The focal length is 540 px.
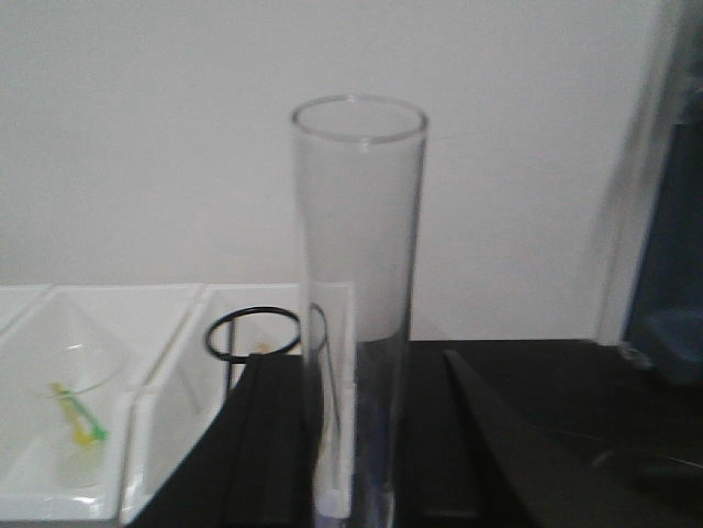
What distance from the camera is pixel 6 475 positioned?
0.467 metres

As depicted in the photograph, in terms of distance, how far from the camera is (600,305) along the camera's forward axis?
64.6 cm

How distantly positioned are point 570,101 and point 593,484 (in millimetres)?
553

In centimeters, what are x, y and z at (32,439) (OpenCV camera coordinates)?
(-29.5, 17.6, 50.6)

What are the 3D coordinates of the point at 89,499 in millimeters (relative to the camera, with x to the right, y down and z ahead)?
(-180, 173, 376)

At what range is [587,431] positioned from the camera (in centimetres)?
51.8

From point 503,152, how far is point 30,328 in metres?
0.497

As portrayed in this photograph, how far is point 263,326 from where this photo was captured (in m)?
0.497

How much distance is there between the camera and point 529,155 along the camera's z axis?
578 millimetres

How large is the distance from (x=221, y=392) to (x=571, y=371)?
1.243 feet

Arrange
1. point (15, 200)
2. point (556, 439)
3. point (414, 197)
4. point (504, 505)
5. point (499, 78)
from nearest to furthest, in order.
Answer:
point (504, 505) → point (414, 197) → point (556, 439) → point (499, 78) → point (15, 200)

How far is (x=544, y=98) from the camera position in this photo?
1.820ft

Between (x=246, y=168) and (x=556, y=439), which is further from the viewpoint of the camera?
(x=246, y=168)

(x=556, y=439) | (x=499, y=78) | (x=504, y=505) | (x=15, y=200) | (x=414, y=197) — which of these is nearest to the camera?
(x=504, y=505)

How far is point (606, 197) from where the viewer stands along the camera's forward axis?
1.952ft

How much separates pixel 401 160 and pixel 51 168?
0.604m

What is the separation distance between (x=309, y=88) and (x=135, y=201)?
0.748 ft

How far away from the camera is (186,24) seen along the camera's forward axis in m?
0.530

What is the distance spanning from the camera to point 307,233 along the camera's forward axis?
0.295ft

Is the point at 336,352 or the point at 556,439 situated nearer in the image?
the point at 336,352

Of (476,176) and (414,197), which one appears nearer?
(414,197)

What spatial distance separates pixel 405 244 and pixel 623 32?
1.800ft

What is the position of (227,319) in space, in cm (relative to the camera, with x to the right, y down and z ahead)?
(-10.9, 6.3, 47.7)
